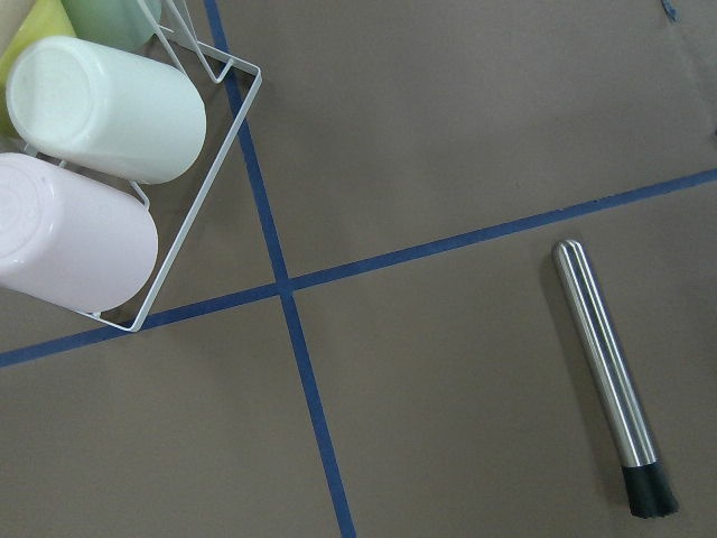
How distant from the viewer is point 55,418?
0.366 m

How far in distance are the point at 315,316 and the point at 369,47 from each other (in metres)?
0.232

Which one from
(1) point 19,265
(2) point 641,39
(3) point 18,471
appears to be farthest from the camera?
(2) point 641,39

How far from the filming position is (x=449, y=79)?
443mm

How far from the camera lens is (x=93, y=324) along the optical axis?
38.0cm

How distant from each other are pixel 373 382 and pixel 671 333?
9.59 inches

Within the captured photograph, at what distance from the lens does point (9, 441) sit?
14.18 inches

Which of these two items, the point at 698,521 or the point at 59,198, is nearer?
the point at 59,198

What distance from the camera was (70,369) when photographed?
37.3cm

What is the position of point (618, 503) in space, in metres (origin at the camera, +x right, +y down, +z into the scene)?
(0.194, 0.173, 0.388)

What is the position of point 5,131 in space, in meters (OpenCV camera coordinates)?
(-0.189, -0.075, 0.277)

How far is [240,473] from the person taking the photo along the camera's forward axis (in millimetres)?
370

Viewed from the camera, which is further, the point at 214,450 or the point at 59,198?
the point at 214,450

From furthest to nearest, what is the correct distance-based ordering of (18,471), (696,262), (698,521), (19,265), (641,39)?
(641,39) > (696,262) > (698,521) > (18,471) > (19,265)

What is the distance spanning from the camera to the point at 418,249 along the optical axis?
41.2cm

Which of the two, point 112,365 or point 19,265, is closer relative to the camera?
point 19,265

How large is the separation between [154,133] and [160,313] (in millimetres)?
152

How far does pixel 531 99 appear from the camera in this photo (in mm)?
446

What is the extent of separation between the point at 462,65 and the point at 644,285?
23.7cm

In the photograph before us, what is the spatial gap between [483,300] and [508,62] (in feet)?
0.691

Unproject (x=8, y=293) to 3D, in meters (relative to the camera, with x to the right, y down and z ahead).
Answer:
(-0.256, 0.015, 0.379)

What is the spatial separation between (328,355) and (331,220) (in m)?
0.106

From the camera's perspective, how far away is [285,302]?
15.57 inches
